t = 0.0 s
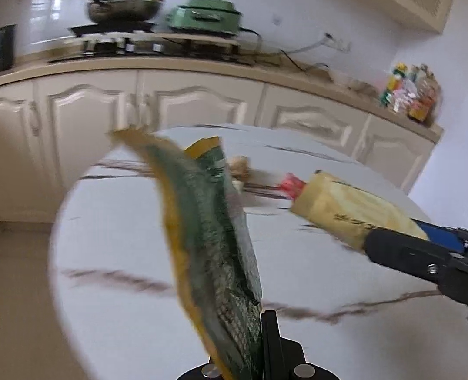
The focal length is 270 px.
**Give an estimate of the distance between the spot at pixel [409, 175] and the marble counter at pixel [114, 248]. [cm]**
142.3 cm

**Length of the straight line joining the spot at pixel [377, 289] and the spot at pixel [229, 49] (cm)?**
122.7 cm

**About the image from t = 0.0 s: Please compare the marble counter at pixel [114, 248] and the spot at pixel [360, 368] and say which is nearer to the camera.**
the spot at pixel [360, 368]

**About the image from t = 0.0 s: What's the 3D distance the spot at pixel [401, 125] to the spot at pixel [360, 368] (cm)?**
120.5 cm

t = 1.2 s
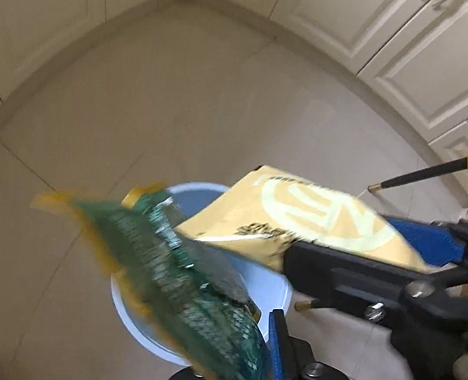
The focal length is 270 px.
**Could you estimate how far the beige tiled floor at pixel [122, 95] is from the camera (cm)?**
83.1 cm

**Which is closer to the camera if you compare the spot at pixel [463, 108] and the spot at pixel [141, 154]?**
the spot at pixel [141, 154]

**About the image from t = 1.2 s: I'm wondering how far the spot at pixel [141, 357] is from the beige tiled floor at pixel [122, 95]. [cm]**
77.1 cm

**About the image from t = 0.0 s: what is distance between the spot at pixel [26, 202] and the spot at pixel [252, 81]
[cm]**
117.0 cm

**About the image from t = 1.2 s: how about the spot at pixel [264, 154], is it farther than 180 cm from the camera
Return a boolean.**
false

